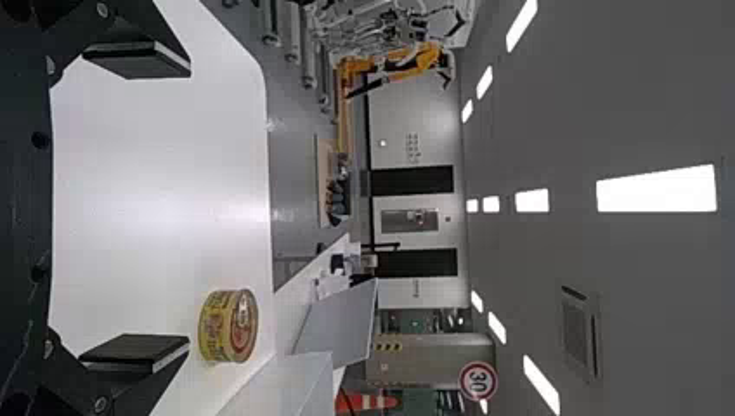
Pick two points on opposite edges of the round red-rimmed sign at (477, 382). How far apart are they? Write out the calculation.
Actual size ≈ 42.8 cm
Edges: (460, 382), (496, 382)
Size in the image = 496 - 460 = 36 px
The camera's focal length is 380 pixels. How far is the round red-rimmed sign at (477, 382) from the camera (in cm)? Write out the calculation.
Distance from the camera = focal length × actual size / size in the image = 380 × 42.8 / 36 = 451.8 cm
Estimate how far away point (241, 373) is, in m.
0.468
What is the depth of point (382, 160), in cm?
1053.5
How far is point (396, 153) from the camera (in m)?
10.479
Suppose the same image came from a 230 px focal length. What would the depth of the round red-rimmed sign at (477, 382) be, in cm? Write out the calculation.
Distance from the camera = focal length × actual size / size in the image = 230 × 42.8 / 36 = 273.4 cm
